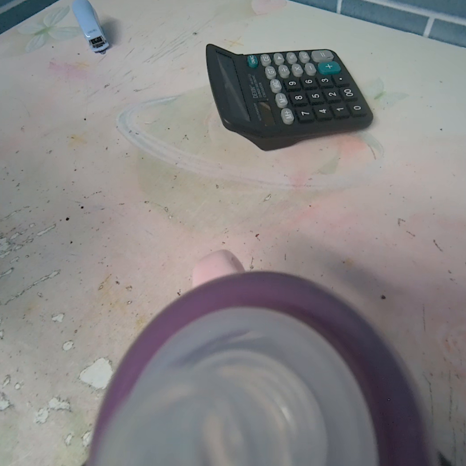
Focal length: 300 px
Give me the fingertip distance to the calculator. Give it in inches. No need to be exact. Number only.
10
